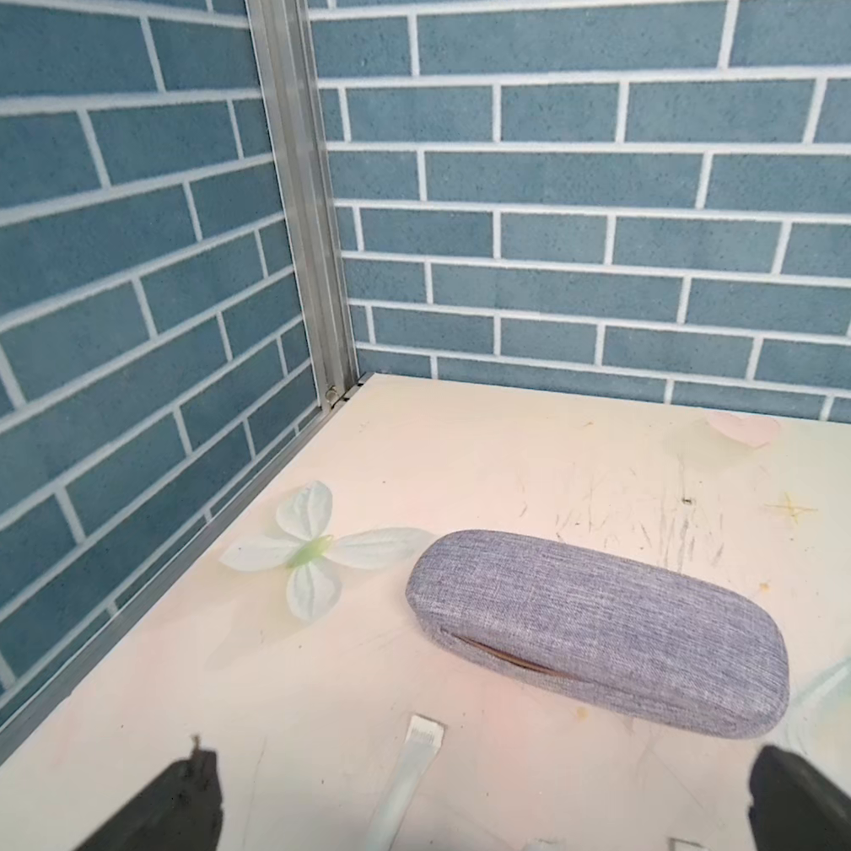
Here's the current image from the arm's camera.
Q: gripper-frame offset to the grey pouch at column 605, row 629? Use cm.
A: Move 4.9 centimetres right, 7.8 centimetres down and 11.0 centimetres forward.
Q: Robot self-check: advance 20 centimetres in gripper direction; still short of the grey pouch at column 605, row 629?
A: No.
